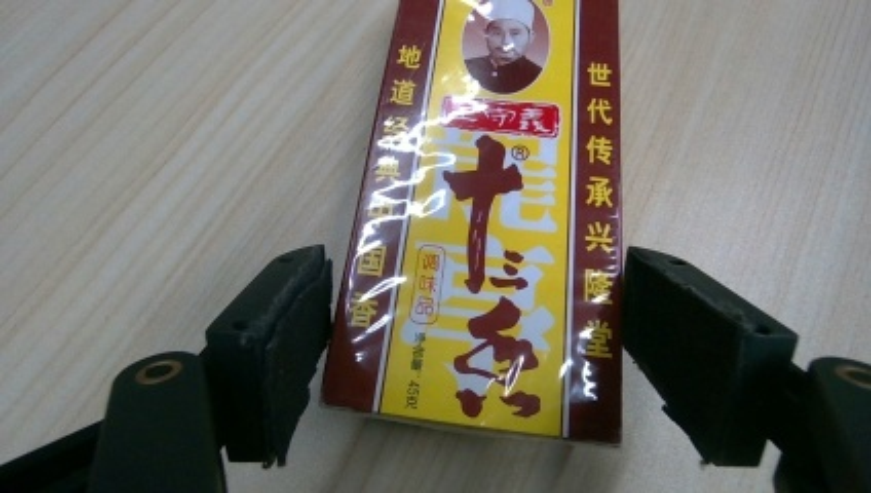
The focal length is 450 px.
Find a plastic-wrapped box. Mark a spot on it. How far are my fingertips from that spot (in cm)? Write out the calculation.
Where the fingertips would meet: at (473, 276), depth ≈ 11.4 cm
Plastic-wrapped box: at (475, 344), depth ≈ 9.0 cm
Ahead = object depth - fingertip depth = 9.0 - 11.4 = -2.4 cm
Right of the fingertips ≈ -0.2 cm
Down from the fingertips ≈ 1.2 cm
Total distance = √(ahead² + right² + down²) = √((-2.4)² + (-0.2)² + 1.2²) = 2.7 cm
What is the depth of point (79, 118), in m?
0.138
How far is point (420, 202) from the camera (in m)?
0.100
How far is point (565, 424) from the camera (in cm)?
8.5
